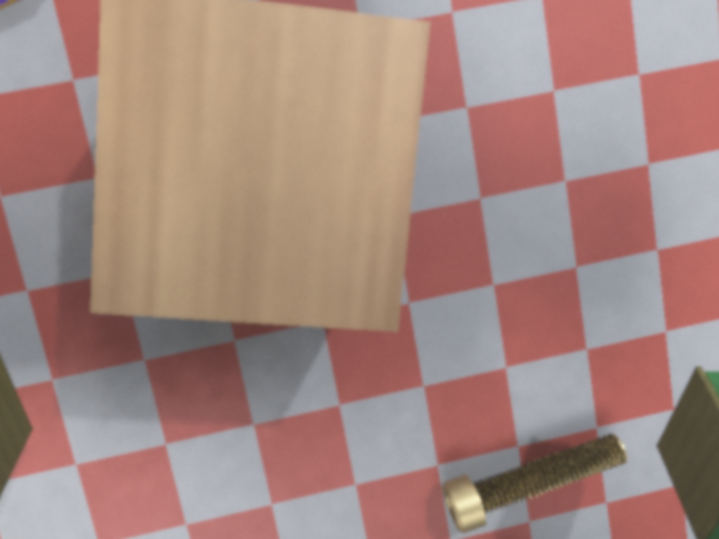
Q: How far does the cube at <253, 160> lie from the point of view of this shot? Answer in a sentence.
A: The image puts the cube at <253, 160> at a depth of 7.5 cm.
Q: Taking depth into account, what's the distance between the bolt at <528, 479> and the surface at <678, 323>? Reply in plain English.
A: Straight-line distance, the bolt at <528, 479> to the surface at <678, 323>: 4.0 cm.
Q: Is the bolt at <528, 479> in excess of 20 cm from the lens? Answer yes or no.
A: No.
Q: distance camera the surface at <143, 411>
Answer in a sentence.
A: The camera sees the surface at <143, 411> at a depth of 11.2 cm.
